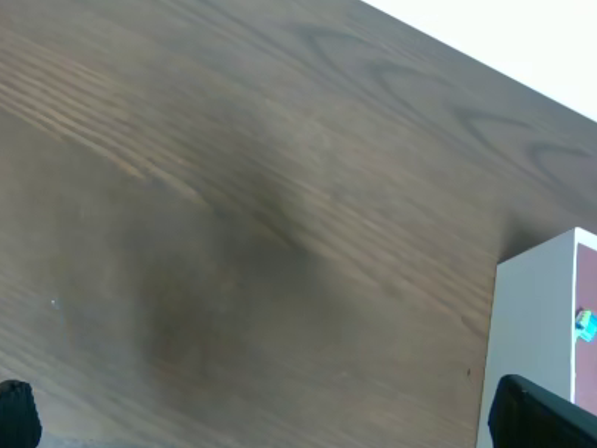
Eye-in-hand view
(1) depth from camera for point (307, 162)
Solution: around 457 mm
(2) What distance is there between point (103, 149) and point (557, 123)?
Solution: around 524 mm
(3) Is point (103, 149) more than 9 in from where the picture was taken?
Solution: yes
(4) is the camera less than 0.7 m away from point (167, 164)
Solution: yes
